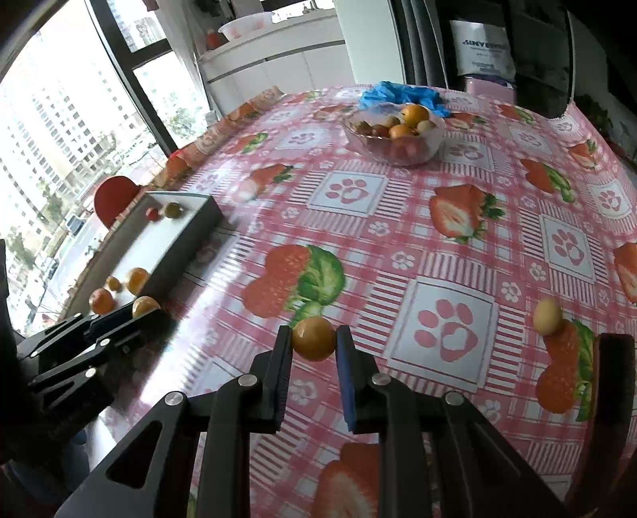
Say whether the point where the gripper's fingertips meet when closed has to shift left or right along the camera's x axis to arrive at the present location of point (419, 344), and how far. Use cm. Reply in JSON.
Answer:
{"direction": "right", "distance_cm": 7.1}

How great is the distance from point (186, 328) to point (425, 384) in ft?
0.686

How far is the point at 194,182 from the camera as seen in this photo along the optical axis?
387 millimetres

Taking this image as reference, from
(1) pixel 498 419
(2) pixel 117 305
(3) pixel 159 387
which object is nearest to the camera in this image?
(1) pixel 498 419

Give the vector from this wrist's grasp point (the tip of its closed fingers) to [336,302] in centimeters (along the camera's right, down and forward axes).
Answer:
(1.7, -1.4, 5.6)

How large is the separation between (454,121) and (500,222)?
240mm

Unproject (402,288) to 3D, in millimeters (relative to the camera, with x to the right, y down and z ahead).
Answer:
(68, 12, 176)

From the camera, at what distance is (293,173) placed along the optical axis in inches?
11.88

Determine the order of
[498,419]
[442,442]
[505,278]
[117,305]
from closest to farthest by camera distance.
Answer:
[442,442], [498,419], [505,278], [117,305]

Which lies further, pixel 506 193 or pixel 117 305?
pixel 117 305

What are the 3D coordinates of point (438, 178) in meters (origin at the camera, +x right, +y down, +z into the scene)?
(0.139, -0.104, 0.231)

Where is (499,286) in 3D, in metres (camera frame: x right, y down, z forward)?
(0.147, 0.011, 0.150)

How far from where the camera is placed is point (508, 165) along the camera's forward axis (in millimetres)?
216

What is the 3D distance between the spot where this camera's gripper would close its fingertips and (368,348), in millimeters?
50

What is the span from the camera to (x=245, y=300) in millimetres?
210

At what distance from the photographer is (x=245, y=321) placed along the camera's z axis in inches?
7.78

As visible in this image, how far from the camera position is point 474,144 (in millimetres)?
250

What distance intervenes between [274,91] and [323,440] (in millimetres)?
761

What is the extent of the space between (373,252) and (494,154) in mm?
241

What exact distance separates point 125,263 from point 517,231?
507 mm

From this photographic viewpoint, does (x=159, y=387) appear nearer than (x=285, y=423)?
No

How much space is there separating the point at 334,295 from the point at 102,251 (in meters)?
0.395

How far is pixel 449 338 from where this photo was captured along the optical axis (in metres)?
0.143

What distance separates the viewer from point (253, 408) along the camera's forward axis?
7.1 centimetres

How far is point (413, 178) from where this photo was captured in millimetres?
240

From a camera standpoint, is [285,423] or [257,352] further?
[257,352]

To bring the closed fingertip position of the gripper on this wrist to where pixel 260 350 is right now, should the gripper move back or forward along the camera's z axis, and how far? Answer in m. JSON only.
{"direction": "forward", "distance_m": 0.050}
